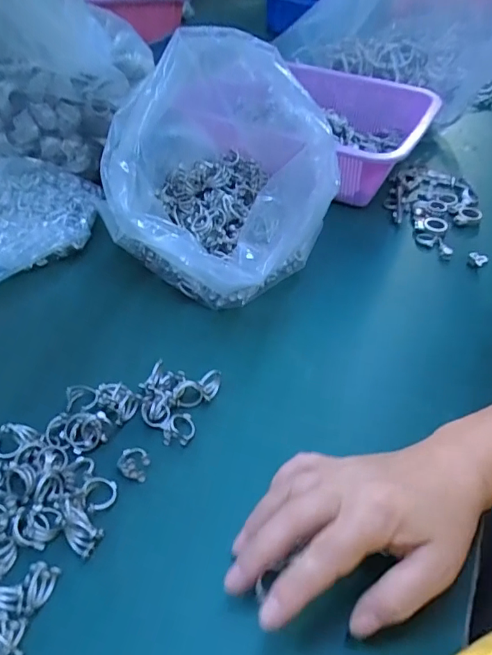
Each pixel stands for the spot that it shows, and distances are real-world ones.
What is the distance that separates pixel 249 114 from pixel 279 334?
0.22 meters

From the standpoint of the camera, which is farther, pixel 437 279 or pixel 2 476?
pixel 437 279

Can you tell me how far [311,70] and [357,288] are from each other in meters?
0.33

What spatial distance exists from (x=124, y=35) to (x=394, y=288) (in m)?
0.41

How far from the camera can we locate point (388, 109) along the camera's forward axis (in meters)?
0.64

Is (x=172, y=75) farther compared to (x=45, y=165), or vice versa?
(x=45, y=165)

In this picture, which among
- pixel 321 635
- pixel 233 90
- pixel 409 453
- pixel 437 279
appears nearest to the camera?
pixel 321 635

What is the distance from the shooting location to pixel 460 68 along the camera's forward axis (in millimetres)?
697

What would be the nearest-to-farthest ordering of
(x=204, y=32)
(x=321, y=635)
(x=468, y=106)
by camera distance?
(x=321, y=635)
(x=204, y=32)
(x=468, y=106)

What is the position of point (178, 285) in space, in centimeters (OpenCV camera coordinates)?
(-6.4, -4.0, 45.9)

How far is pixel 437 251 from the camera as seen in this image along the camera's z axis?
51.3 centimetres

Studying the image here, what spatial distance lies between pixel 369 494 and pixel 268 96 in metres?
0.35

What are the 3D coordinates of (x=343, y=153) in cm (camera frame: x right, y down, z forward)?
(10.0, -18.0, 50.0)

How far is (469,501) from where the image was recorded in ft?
0.88

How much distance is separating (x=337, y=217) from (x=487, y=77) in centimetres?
37.4

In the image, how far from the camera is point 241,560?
0.26 metres

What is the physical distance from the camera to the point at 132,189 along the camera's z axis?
1.265ft

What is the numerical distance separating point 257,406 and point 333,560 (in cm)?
22.5

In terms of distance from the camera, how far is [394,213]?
0.56 metres

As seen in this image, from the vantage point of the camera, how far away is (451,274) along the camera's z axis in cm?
50.1

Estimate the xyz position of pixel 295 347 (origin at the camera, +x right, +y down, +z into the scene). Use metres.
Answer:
(0.050, 0.019, 0.485)

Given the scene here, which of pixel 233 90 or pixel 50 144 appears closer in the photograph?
pixel 233 90

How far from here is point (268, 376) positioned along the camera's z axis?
0.47 metres
